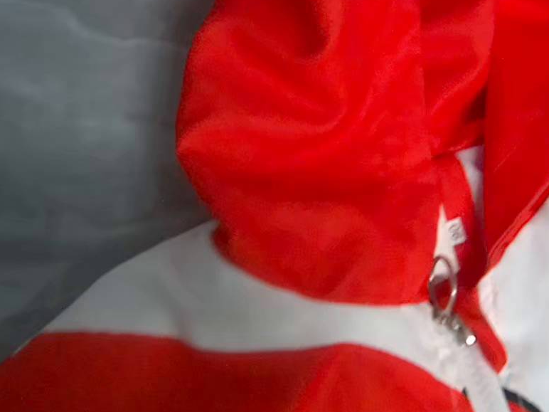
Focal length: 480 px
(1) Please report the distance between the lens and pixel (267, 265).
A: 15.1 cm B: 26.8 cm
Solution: A
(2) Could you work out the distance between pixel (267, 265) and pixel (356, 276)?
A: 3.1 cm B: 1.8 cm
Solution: A
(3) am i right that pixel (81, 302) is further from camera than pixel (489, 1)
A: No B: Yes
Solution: A
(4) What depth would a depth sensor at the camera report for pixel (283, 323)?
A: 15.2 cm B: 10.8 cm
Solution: A
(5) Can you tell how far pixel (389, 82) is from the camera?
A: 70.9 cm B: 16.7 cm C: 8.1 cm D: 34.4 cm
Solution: B
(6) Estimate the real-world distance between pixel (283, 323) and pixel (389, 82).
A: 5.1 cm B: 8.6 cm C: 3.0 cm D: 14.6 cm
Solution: B
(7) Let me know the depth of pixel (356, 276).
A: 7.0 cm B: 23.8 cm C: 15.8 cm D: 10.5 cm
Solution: C
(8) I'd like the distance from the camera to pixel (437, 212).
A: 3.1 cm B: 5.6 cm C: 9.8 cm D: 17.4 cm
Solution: D
